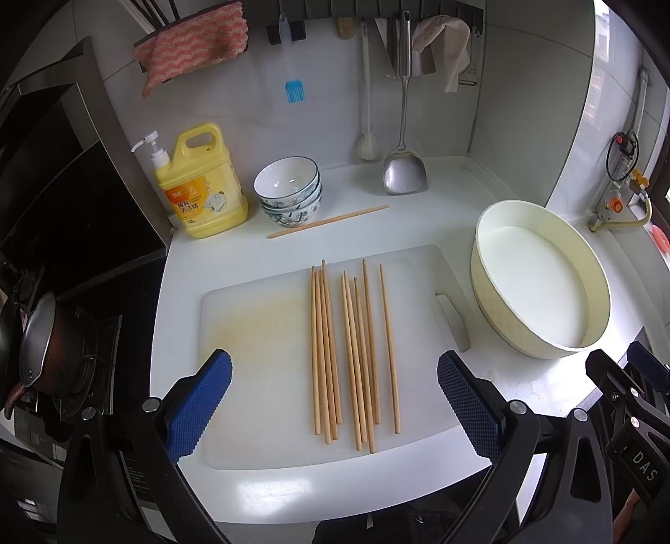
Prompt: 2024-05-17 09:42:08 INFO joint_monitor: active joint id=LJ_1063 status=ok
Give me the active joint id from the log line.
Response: The active joint id is LJ_1063.

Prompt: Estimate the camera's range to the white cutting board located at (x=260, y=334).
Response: Approximately 339 millimeters.

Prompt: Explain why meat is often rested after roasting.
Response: Resting helps the meat keep more of its juices when it is sliced.

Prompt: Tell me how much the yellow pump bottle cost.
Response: I can't tell its price from a photo.

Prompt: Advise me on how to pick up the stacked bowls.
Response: Grip gently and keep them level.

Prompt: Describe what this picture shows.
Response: Two gripper arms with blue pads reach over a white kitchen counter holding chopsticks on a cutting board, a stack of bowls, a yellow pump bottle and a pale basin.

